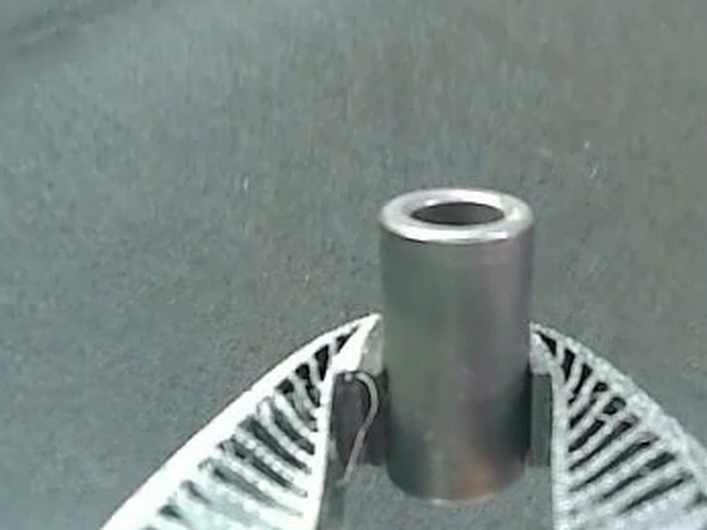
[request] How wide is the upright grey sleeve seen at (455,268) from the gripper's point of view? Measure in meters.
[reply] 0.019 meters
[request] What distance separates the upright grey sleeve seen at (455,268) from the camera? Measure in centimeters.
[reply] 11.4 centimeters
